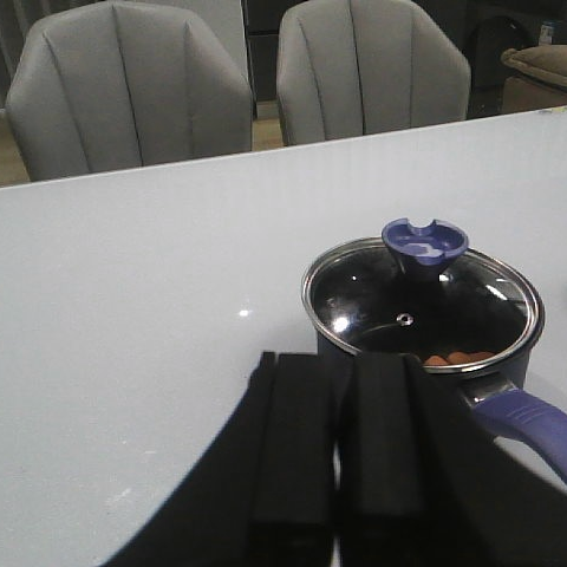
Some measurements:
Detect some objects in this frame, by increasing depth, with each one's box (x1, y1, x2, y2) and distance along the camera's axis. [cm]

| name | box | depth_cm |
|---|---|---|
| gray chair | [6, 1, 253, 181] | 121.6 |
| gray chair | [276, 0, 470, 144] | 138.7 |

